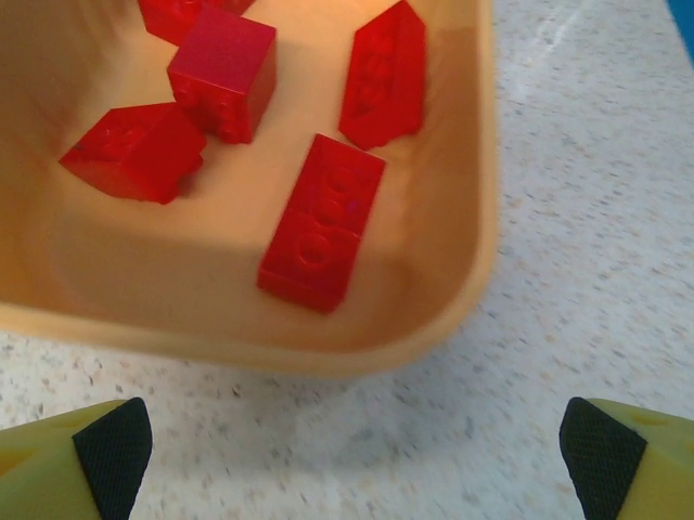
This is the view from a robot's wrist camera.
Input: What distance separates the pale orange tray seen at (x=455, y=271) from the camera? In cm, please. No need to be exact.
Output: roughly 13 cm
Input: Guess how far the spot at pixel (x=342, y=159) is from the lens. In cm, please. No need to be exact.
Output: roughly 17 cm
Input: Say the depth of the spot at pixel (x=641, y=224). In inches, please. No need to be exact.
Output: roughly 9 in
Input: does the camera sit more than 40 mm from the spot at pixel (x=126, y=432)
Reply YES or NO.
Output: YES
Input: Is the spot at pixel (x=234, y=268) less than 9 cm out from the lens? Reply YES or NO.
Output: NO
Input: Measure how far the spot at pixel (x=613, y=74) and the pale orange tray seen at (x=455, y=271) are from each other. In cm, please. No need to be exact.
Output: roughly 23 cm
